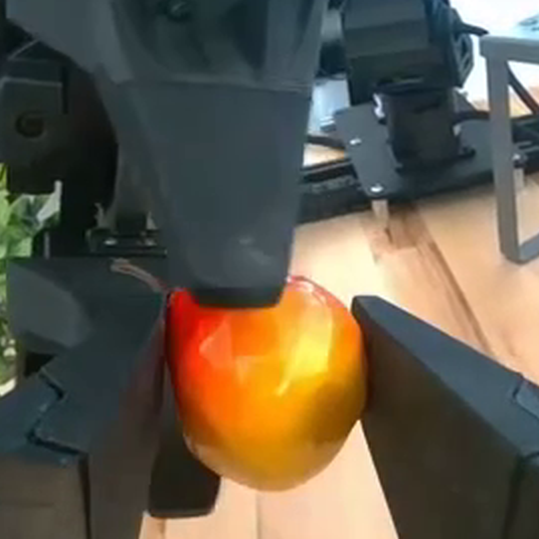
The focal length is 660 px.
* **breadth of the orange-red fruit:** 2.6 centimeters
